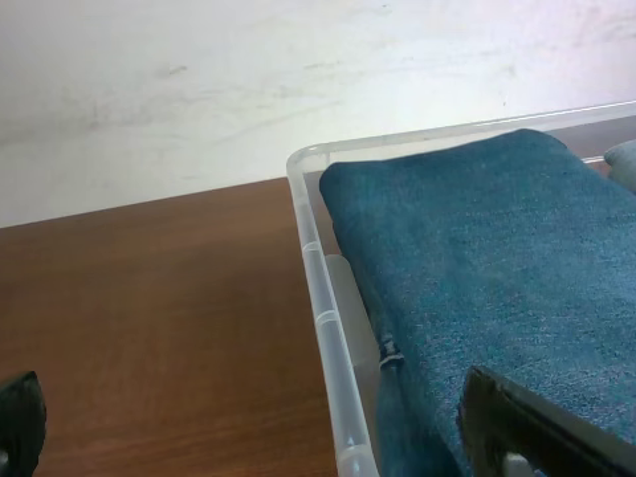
Q1. Where does the container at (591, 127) sit laterally compared with the fingertips?
a: right by 9.8 inches b: left by 9.8 inches
A1. a

Q2. How far is the dark blue garment at (512, 256) in front of your fingers, counting only the gripper's forward direction?
a: 8.8 inches b: 4.3 inches
A2. b

Q3. Quick one: depth of the container?
a: 116.7 inches b: 26.2 inches c: 55.3 inches d: 12.4 inches
A3. d

Q4. Tell me the sideways distance I'd have to cover to line up with the dark blue garment at (512, 256).
a: left by 4.8 inches b: right by 4.8 inches
A4. b

